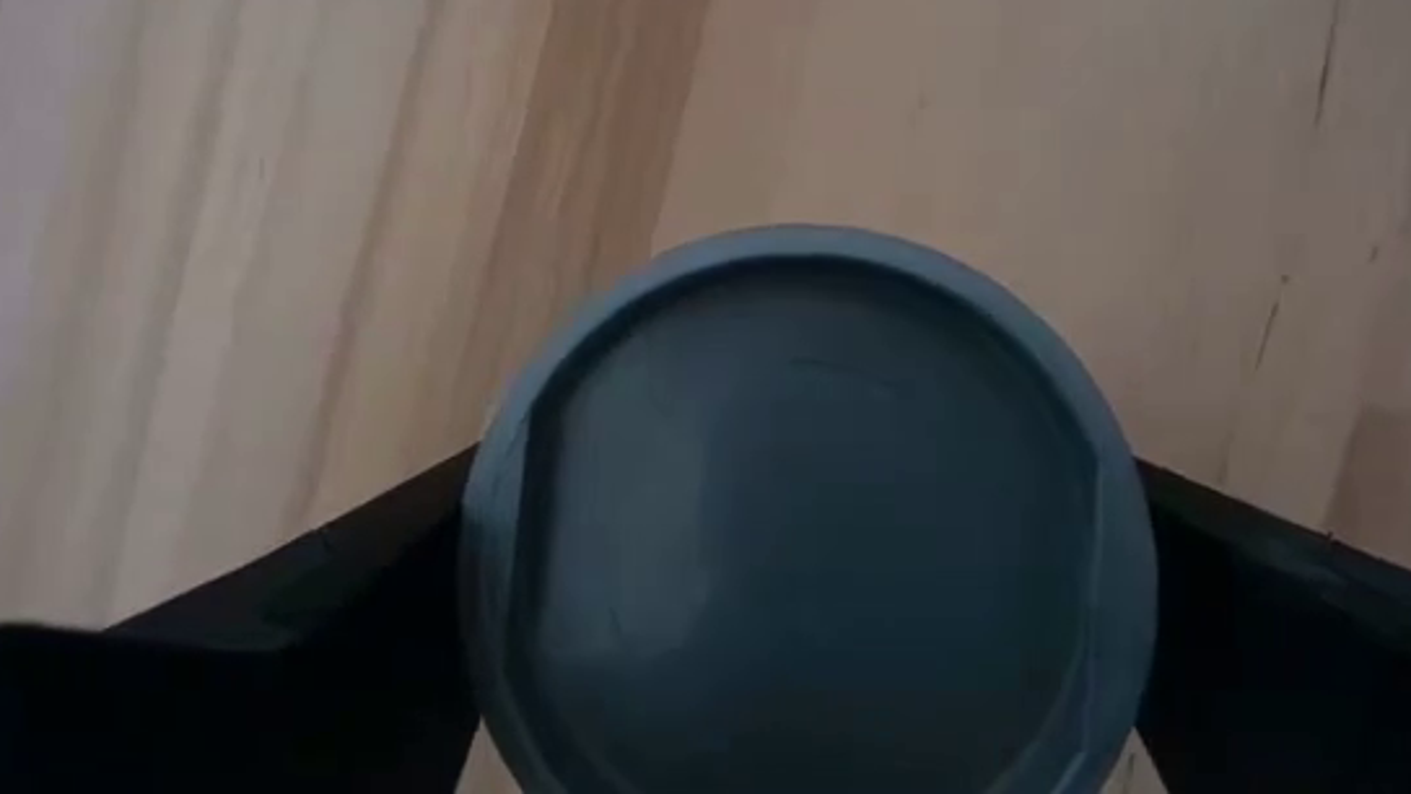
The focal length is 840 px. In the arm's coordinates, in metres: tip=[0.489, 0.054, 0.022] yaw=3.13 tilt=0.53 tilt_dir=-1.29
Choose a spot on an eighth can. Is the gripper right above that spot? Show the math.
Eighth can: at (807, 522)
Going straight down, the gripper lands at: (811, 481)
Error right in the image ~ 0.002 m
Error up in the image ~ -0.004 m
Image right, in the arm's axes = (cos(yaw), sin(yaw)) = (cos(3.13), sin(3.13)) = (-1.000, 0.012)
Image up, in the arm's axes = (-sin(yaw), cos(yaw)) = (-0.012, -1.000)
Move = error right * image right + error up * image up = 0.002 * (-1.000, 0.012) + (-0.004) * (-0.012, -1.000) = (-0.002, 0.004) m
Goal = tip + move = (0.489, 0.054) + (-0.002, 0.004) = (0.487, 0.058) m
Distance to move = sqrt((-0.002)**2 + 0.004**2) = 0.004 m
Lined up (within 0.02 m)? 0.004 < 0.02, so yes
